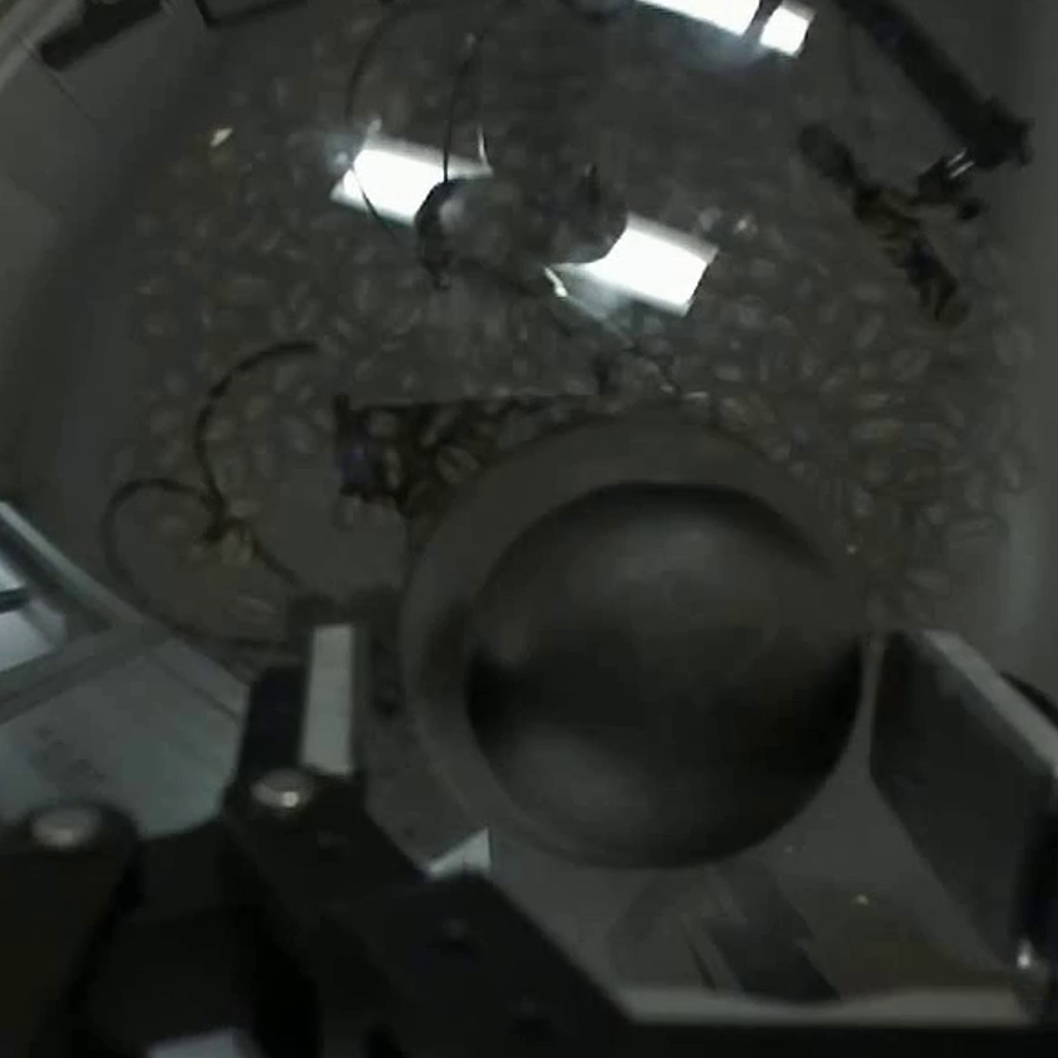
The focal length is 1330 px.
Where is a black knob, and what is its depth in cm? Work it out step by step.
Position in the image: (669, 678)
Endpoints: (543, 520), (775, 829)
Apparent span = sqrt((775 - 543)**2 + (829 - 520)**2) = 386 px
True span ~ 4.7 cm
Depth = focal length * true span / apparent span = 1330 * 4.7 / 386 = 16.2 cm
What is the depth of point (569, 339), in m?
0.28
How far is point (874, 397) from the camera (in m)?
0.28
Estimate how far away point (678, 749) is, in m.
0.16
